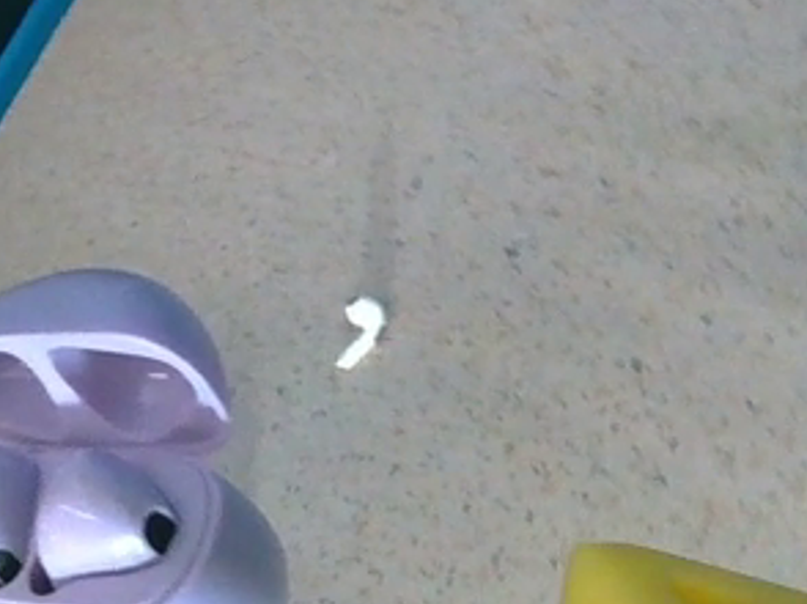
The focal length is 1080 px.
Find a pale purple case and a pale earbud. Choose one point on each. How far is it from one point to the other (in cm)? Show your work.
Pale purple case: at (86, 391), depth ≈ 12.9 cm
Pale earbud: at (102, 523), depth ≈ 11.4 cm
Gap across the image ≈ 1.2 cm
Depth gap = 12.9 − 11.4 = 1.5 cm
Distance = √(gap across the image² + depth gap²) = √(1.2² + 1.5²) = 1.9 cm
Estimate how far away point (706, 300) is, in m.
0.35
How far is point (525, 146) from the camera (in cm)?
42.9
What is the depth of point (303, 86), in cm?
54.6
